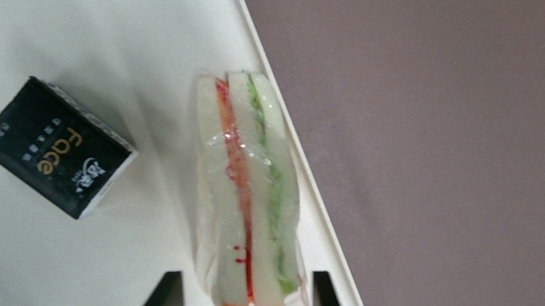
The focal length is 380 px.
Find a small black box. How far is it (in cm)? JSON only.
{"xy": [46, 137], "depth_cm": 21.8}
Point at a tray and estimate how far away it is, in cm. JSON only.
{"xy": [117, 13], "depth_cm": 24.3}
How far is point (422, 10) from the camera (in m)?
0.262
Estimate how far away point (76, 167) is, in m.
0.221
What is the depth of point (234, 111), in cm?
21.8
